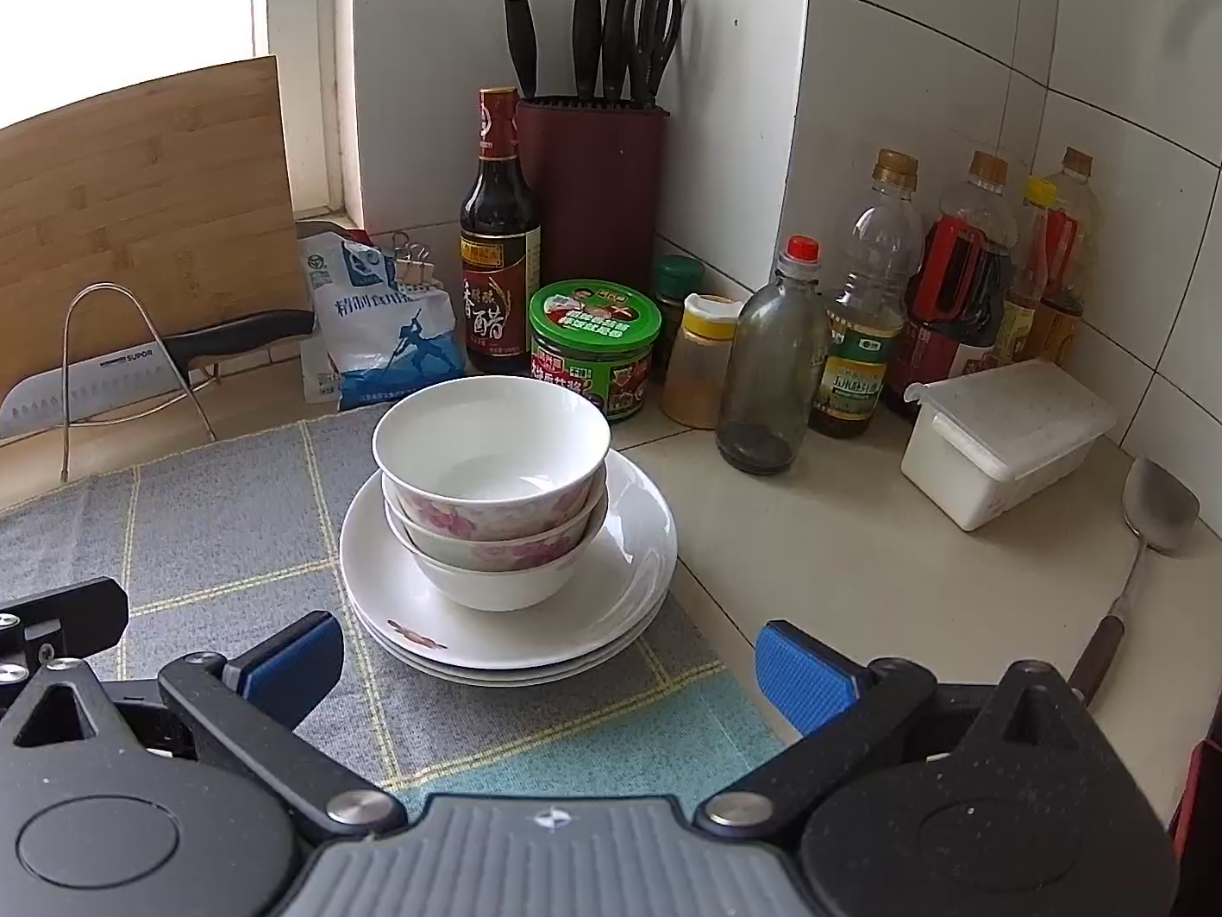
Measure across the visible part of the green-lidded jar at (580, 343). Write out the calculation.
Actual size ≈ 9.2 cm
Edge pixels: (531, 332), (649, 360)
Size in the image = √((649 − 531)² + (360 − 332)²) = 121 px
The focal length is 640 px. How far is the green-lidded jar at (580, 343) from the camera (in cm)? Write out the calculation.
Distance = focal length × actual size / size in the image = 640 × 9.2 / 121 = 48.7 cm
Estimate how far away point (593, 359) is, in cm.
46.7
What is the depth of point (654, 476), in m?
0.457
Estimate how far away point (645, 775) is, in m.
0.279
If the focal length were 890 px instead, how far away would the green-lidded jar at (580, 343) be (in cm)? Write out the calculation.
Distance = focal length × actual size / size in the image = 890 × 9.2 / 121 = 67.7 cm
